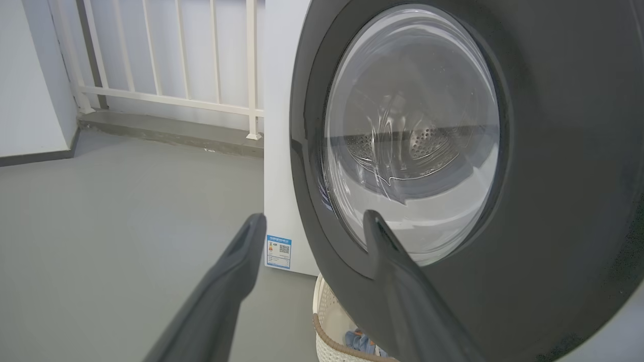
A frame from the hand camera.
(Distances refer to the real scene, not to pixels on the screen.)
Question: What's the as-the-crow-flies distance from the spot at (184, 112) to the spot at (54, 120)? Tell me briefly.
Answer: 51.1 cm

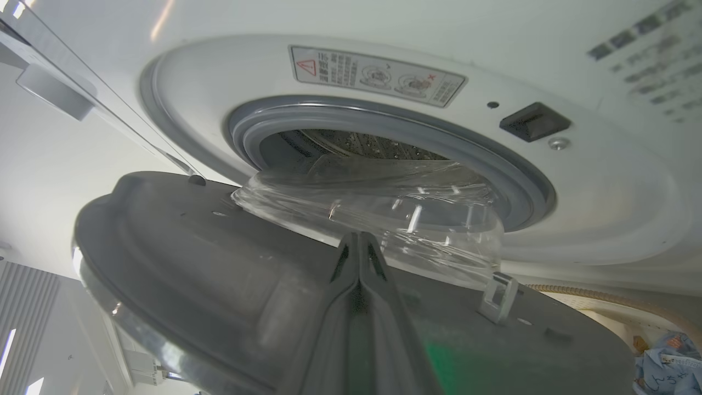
Question: What's the as-the-crow-flies distance from the spot at (611, 314) to the spot at (315, 107)? Tell me briefly.
Answer: 46.7 cm

